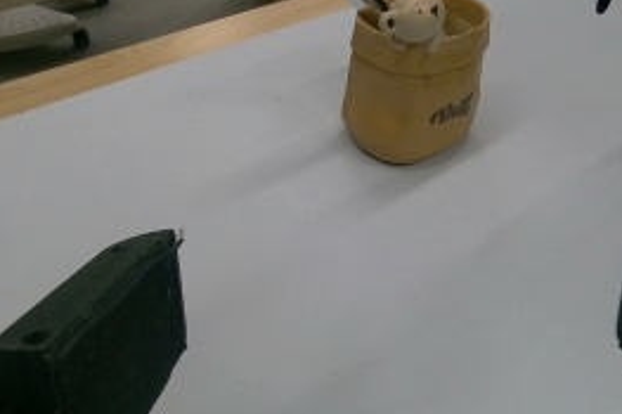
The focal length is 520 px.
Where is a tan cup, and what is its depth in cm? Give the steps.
Position in the image: (412, 93)
Opposite edges: (351, 66), (479, 84)
Size in pixels = √((479 - 351)² + (84 - 66)²) = 129 px
Real size ≈ 7.5 cm
Distance = focal length · real size / size in pixels = 520 · 7.5 / 129 = 30.2 cm
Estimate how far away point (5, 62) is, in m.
1.662
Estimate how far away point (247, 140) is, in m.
0.333
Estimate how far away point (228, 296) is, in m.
0.244
